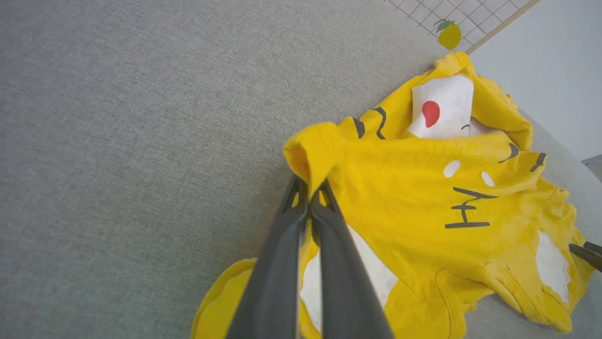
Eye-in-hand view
[request] Please compute the straight-line distance between the surface at <486, 316> and the surface at <71, 180>. Roughly is fine. Tell me briefly.
[reply] About 31cm.
[request] distance from camera to the surface at <63, 149>? Roughly is fine. Tell me briefly.
[reply] 12cm or so.
[request] Pick the nearer of the surface at <486, 316> and the surface at <71, 180>. Tell me briefly.
[reply] Closer: the surface at <71, 180>
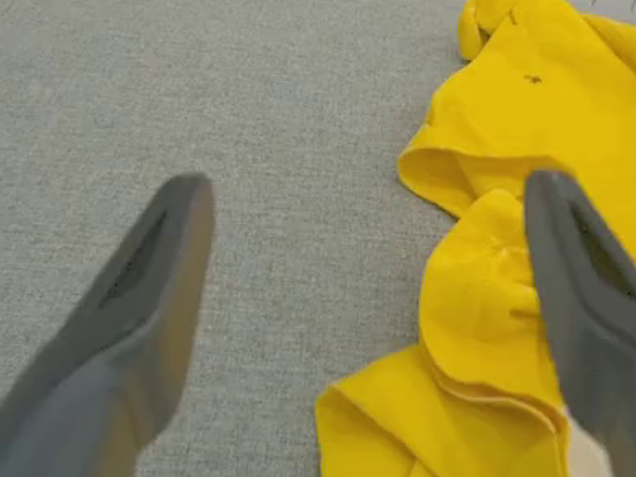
[request] Please compute the straight-line distance between the surface at <159, 107> and the surface at <328, 390>. Roughly is fine. Tell me briefly.
[reply] About 16cm.
[request] distance from camera to the surface at <430, 422>? Roughly is fine. Tell me briefly.
[reply] 21cm or so.
[request] Pick the nearer of the surface at <159, 107> and the surface at <519, 380>. Tell me briefly.
[reply] Closer: the surface at <519, 380>
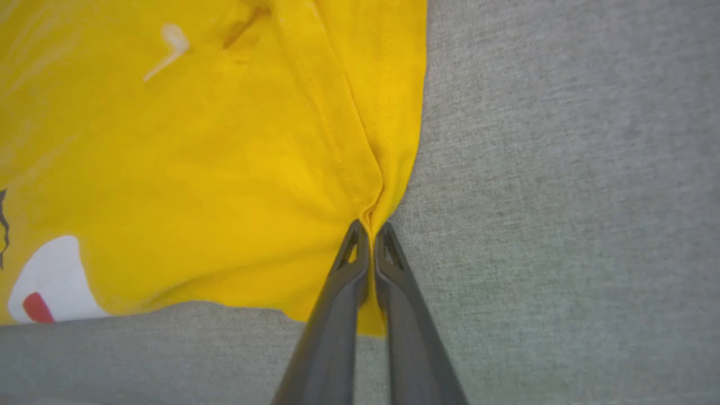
[request] Please compute the straight-line distance between the surface at <269, 329> and the surface at <662, 335>. Roughly is fine. Tell me briefly.
[reply] About 14cm.
[request] distance from camera to the surface at <400, 46>? Roughly is fine. Tell me briefly.
[reply] 9cm or so.
[request] Pick the nearer of the surface at <462, 147> and the surface at <269, 329>. Tell me briefly.
[reply] Closer: the surface at <462, 147>
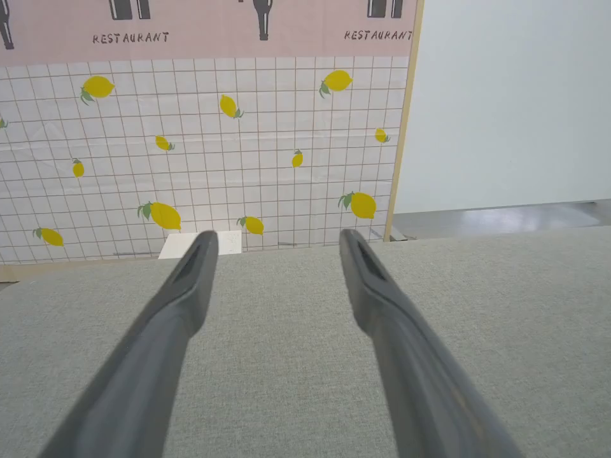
[request] Please compute the straight-line distance between the surface at <538, 420> and the surface at <448, 334>. Roughly is fine. Tell me briefly.
[reply] About 8cm.
[request] distance from camera to the surface at <448, 334>? Roughly is fine. Tell me briefly.
[reply] 29cm or so.
[request] Pick the nearer of the surface at <538, 420> and the surface at <95, 255>. Tell me briefly.
[reply] Closer: the surface at <538, 420>
